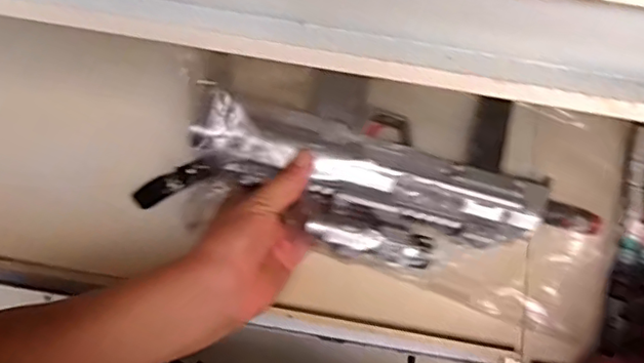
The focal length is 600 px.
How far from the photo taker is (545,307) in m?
0.488

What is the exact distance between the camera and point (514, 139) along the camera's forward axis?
1.659 feet

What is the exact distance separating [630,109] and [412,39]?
0.220ft

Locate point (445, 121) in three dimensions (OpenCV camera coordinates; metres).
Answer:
(0.104, -0.051, 0.522)

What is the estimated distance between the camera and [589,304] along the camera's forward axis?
1.610 feet

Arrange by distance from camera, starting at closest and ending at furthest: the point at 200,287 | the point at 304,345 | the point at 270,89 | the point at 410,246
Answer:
1. the point at 200,287
2. the point at 410,246
3. the point at 270,89
4. the point at 304,345

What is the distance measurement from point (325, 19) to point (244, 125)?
0.812ft

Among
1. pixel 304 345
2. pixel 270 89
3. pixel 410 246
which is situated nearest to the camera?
pixel 410 246

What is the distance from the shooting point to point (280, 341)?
2.577 ft

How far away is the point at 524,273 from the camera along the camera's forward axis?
0.490 meters

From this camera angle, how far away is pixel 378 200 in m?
0.462

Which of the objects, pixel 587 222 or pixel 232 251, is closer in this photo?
pixel 232 251

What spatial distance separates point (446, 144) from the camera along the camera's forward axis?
1.701ft

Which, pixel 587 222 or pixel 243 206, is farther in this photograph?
pixel 587 222

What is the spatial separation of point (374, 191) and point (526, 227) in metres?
0.120

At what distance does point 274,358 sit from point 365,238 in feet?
1.316

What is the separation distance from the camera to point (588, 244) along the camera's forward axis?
1.620ft

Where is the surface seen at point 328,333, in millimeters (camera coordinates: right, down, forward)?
(5, 120, 479)

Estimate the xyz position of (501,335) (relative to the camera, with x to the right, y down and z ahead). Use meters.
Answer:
(0.138, 0.119, 0.476)

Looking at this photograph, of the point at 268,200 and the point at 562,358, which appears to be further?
the point at 562,358

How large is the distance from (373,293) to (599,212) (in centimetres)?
20.4

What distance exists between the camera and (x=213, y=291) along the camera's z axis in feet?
1.274

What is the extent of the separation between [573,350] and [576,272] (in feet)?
0.199
